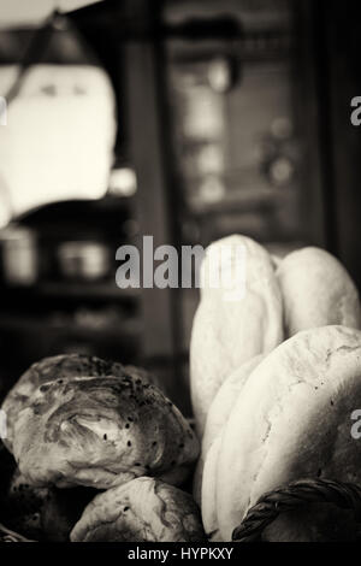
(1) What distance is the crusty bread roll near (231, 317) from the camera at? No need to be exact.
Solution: Approx. 79 cm
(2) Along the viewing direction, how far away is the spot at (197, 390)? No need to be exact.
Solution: Approx. 80 cm
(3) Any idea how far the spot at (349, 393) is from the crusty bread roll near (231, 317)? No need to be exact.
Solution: Approx. 13 cm
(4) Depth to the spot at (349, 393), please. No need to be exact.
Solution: Approx. 70 cm
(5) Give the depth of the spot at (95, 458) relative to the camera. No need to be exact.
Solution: Approx. 71 cm
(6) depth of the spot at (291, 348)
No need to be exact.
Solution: Approx. 71 cm
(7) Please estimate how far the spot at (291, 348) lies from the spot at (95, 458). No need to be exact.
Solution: Approx. 16 cm
